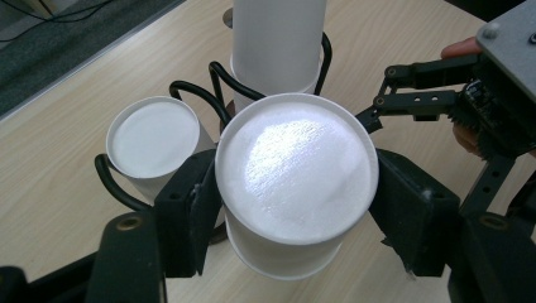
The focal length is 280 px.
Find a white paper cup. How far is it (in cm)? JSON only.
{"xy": [296, 160], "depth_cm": 8.4}
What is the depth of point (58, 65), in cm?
112.6
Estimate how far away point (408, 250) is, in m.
0.07
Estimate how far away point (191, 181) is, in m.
0.08
